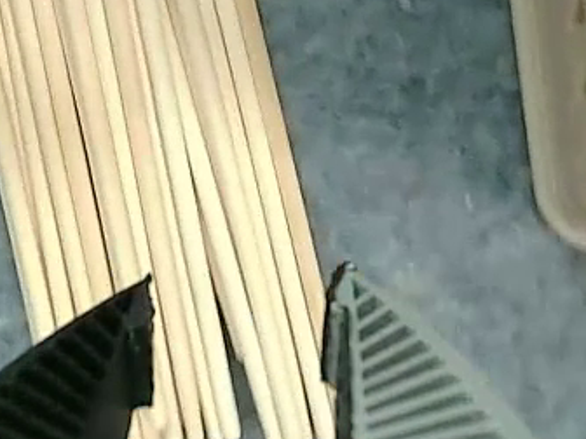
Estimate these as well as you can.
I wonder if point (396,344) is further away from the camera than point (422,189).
no
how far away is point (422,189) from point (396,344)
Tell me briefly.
About 4.3 inches.
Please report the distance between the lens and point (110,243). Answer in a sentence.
The camera is 8.2 inches from point (110,243).
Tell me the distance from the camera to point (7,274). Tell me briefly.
Approximately 8.5 inches.
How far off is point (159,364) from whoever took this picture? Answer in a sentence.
It's roughly 8.4 inches from the lens.
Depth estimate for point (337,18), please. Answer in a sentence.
Point (337,18) sits about 8.2 inches away.
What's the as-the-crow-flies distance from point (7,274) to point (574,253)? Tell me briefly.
Estimated: 6.1 inches.
